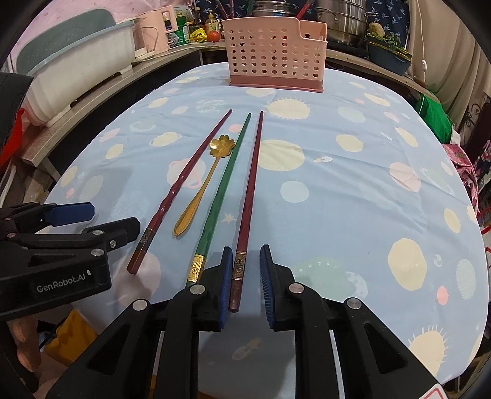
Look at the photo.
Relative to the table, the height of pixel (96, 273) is 2.3 inches.
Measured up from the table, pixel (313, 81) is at 0.8 inches.
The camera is 4.9 inches above the table.
